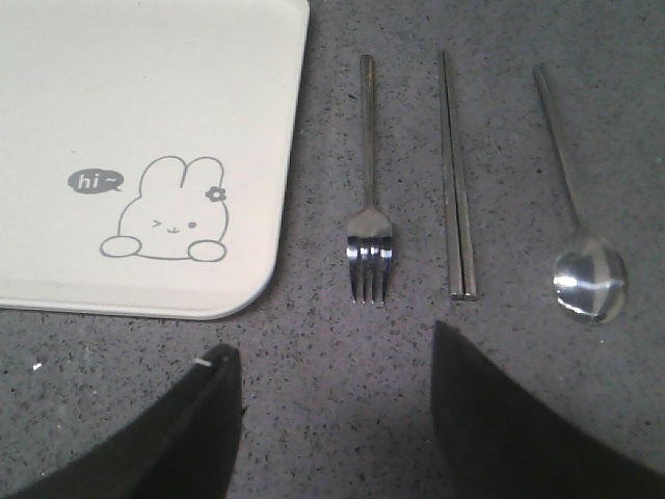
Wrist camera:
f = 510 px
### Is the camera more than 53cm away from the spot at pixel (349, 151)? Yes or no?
no

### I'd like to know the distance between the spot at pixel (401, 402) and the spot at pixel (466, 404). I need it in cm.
15.1

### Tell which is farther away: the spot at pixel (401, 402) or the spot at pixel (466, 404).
spot at pixel (401, 402)

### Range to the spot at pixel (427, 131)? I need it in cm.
32.1

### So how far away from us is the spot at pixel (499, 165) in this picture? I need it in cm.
30.7

